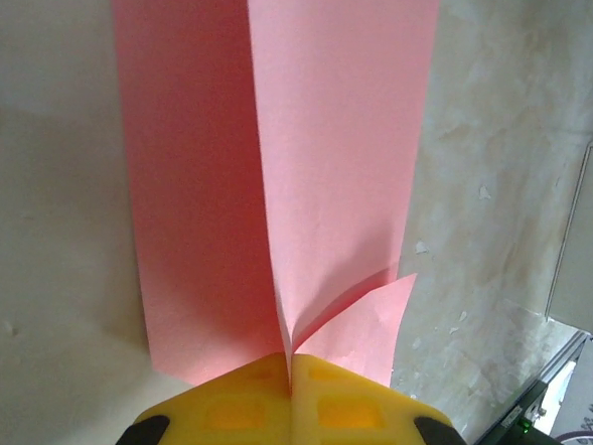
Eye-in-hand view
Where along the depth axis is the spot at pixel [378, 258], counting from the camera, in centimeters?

13.8

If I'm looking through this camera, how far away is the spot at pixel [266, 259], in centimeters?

9.8

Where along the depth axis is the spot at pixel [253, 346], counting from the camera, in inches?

4.1

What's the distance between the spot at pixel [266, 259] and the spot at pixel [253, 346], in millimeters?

25

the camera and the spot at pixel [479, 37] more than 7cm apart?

yep

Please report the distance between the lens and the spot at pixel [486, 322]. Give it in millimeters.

253

